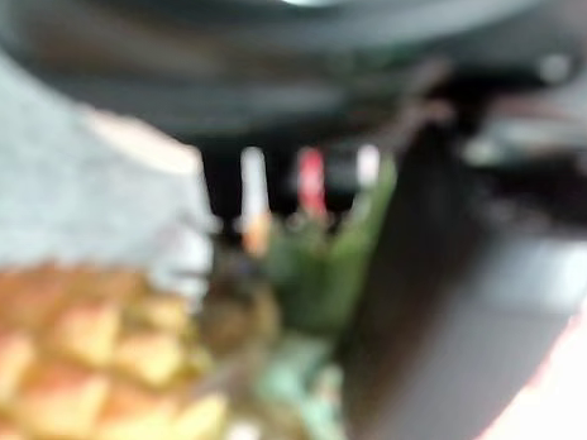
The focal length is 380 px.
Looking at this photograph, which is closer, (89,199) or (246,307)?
(246,307)

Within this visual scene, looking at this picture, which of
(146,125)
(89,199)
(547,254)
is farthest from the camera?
(89,199)

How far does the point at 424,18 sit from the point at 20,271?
0.097 m

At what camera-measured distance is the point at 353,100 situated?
0.058 m

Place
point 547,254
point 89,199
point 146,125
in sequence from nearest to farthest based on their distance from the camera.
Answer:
point 547,254, point 146,125, point 89,199

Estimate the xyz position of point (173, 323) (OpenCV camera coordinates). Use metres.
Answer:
(-0.029, 0.025, 0.092)

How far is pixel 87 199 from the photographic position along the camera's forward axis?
0.624 metres

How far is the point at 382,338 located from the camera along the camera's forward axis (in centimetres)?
6.1

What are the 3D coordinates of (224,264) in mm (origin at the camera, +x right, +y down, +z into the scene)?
(-19, 13, 108)

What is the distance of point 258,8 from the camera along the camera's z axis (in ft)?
0.150

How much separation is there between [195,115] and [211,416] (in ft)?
0.209

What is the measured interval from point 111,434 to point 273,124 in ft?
0.219

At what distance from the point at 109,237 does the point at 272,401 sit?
677 millimetres

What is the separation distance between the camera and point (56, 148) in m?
0.558

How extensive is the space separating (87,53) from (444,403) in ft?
0.242

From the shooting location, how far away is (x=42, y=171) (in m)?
0.563

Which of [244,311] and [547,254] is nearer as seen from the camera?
[547,254]

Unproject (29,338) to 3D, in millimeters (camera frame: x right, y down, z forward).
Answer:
(-51, 23, 75)

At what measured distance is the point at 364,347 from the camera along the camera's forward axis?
6.6 cm

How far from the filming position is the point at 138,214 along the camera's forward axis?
699 millimetres

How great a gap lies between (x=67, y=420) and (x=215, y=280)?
0.046 metres

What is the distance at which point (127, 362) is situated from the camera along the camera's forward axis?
8.2 centimetres
